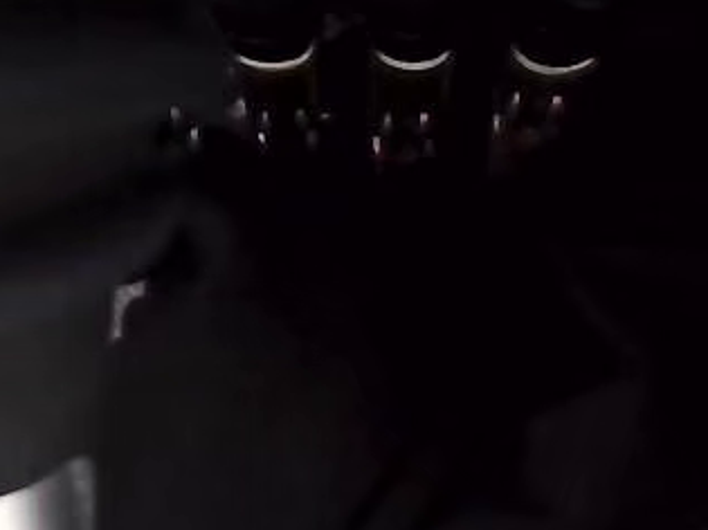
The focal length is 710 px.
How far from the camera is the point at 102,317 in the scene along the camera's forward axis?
0.064m

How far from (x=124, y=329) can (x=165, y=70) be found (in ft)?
0.183

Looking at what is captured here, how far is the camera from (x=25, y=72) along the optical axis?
53mm

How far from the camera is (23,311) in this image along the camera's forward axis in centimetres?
5.8

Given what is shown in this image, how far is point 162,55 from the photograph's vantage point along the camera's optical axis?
6.1cm

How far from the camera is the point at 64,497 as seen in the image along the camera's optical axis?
0.068 metres

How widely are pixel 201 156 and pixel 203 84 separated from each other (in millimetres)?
50

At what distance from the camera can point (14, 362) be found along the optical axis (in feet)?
0.194

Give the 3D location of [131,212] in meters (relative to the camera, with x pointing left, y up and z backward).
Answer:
(0.020, 0.005, -0.064)

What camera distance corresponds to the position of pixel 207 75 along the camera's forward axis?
0.065 metres

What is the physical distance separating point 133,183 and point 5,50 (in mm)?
15

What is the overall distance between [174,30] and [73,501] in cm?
4.6

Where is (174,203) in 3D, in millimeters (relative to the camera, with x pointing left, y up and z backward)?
(17, 6, -67)

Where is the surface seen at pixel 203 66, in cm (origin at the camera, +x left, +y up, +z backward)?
(1.3, 1.6, -6.4)

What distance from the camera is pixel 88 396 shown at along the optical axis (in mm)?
66

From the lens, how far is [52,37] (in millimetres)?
54

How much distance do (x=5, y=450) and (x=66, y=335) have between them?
0.013 meters
